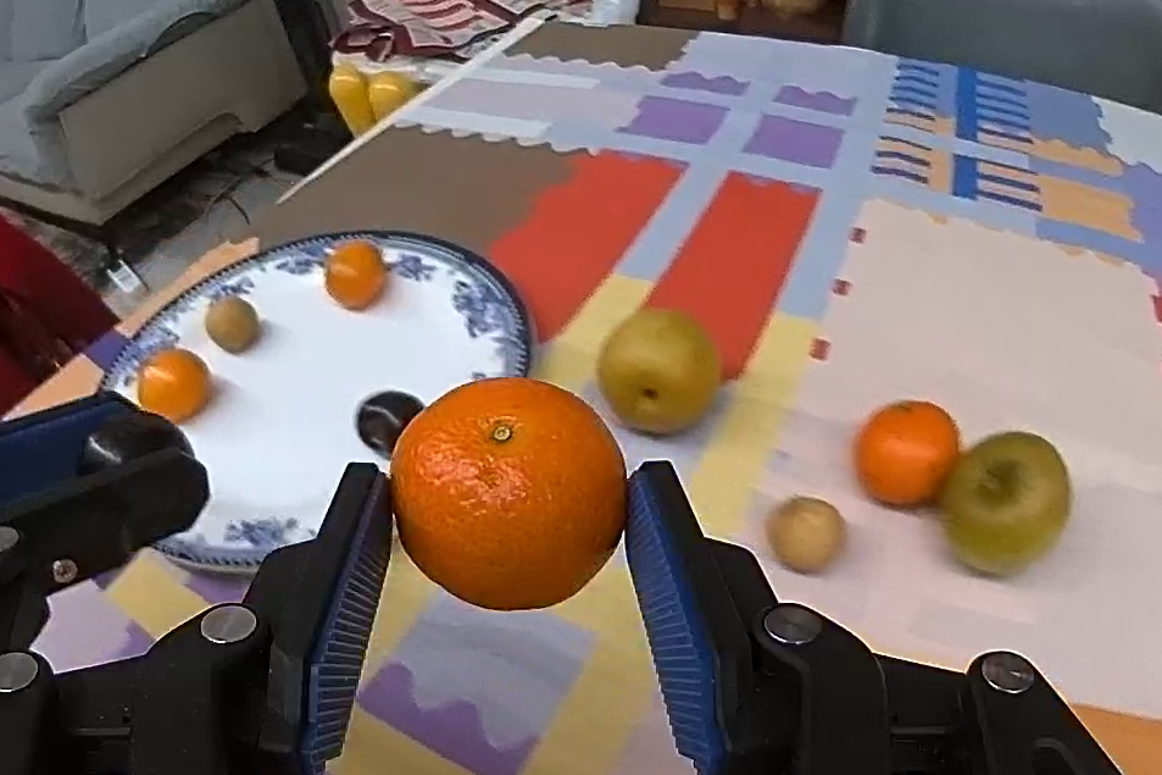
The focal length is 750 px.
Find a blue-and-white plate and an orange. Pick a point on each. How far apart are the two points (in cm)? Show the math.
Blue-and-white plate: pixel (276, 439), depth ~ 31.9 cm
Orange: pixel (506, 477), depth ~ 11.0 cm
Difference in the image plane ~ 11.1 cm
Depth difference = 31.9 - 11.0 = 20.9 cm
Straight-line distance = sqrt(difference in the image plane**2 + depth difference**2) = sqrt(11.1**2 + 20.9**2) = 23.7 cm
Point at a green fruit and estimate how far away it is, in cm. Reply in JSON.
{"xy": [1007, 488], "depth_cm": 20.1}
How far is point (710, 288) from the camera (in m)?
0.368
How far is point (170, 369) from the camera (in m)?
0.324
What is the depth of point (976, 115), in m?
0.488
